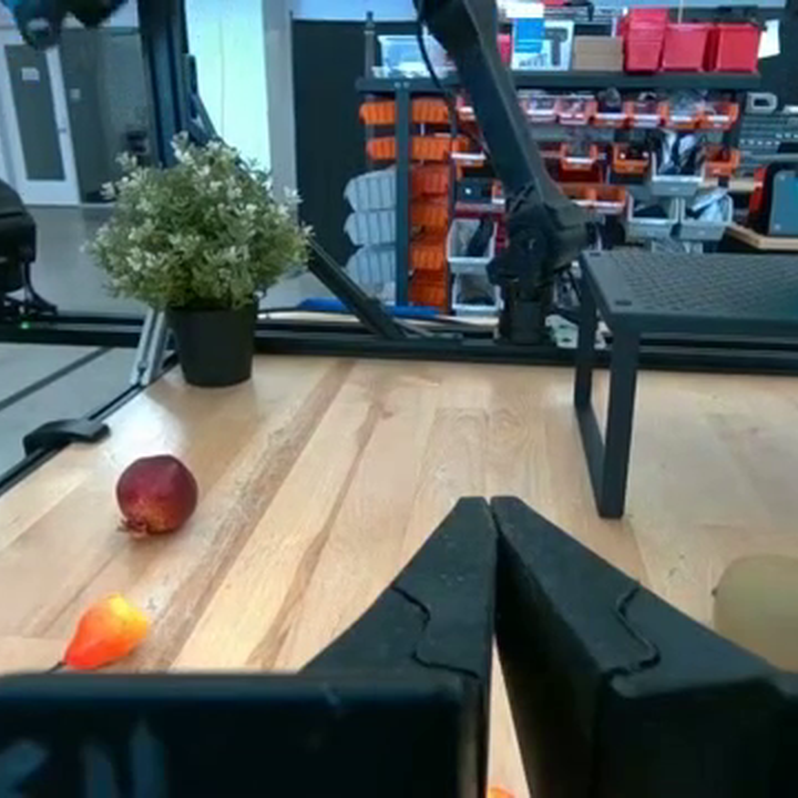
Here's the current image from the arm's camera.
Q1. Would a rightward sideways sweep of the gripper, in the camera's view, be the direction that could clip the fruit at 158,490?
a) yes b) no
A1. b)

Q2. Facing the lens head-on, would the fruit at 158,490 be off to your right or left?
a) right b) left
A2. a)

